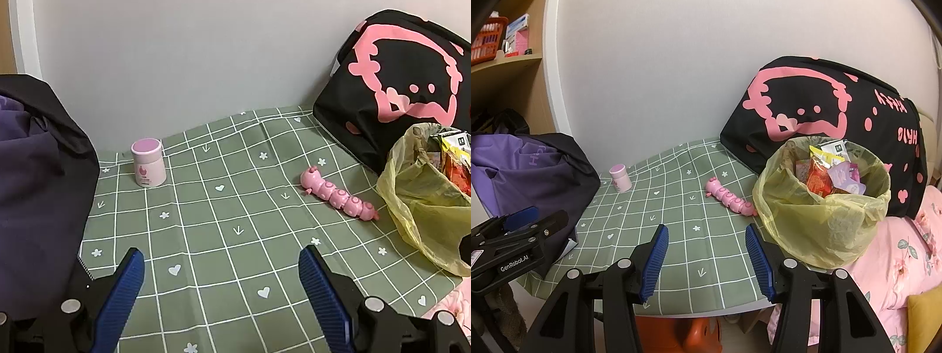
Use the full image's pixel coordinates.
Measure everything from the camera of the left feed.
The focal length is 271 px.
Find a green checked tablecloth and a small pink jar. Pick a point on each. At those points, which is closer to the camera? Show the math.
Green checked tablecloth: pixel (223, 257), depth ~ 32.9 cm
Small pink jar: pixel (147, 163), depth ~ 41.2 cm
Compare the depths: 32.9 < 41.2
Answer: green checked tablecloth
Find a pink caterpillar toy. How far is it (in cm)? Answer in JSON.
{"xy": [338, 197], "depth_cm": 39.4}
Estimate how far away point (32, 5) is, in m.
0.294
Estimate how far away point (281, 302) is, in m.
0.278
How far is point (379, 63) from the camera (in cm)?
41.2
